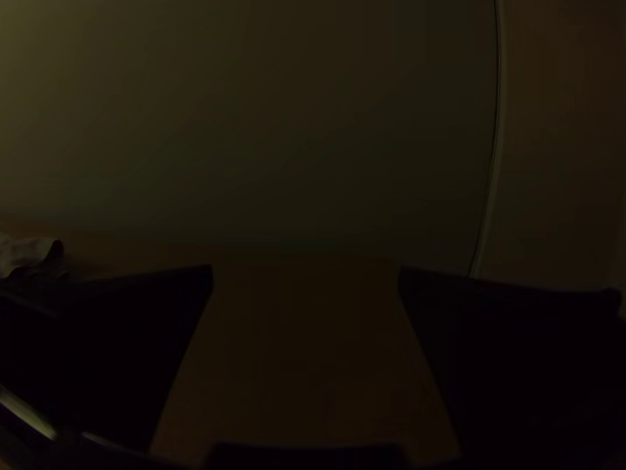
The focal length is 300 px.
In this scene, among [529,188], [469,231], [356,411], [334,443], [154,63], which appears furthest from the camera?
[469,231]

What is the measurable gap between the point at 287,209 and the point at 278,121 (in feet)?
0.563

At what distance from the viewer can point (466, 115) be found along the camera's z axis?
0.580 m

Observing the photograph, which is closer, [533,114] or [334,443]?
[334,443]

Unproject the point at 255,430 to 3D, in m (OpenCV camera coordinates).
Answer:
(-0.044, 0.156, 0.196)

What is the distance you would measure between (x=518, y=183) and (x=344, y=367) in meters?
0.597

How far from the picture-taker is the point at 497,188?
25.02 inches

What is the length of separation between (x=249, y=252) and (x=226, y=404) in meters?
0.357

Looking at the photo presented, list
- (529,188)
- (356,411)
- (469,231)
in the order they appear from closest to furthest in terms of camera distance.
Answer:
(356,411) < (529,188) < (469,231)

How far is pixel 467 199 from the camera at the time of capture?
64.0cm

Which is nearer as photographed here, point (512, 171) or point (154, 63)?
point (154, 63)

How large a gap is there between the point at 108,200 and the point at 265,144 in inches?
14.38

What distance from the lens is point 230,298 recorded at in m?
0.389

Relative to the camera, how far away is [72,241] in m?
0.451

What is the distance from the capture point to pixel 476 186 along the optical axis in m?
0.636

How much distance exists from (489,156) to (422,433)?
2.110 ft

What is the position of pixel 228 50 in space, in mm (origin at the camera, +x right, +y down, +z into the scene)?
(-164, -350, 478)

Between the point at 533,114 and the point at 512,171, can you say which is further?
the point at 512,171

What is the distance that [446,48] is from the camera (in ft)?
1.728

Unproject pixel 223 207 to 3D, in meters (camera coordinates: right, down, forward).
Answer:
(-0.174, -0.052, 0.567)

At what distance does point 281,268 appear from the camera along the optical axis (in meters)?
0.507

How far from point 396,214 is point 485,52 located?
469 mm

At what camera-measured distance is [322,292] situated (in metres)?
0.441
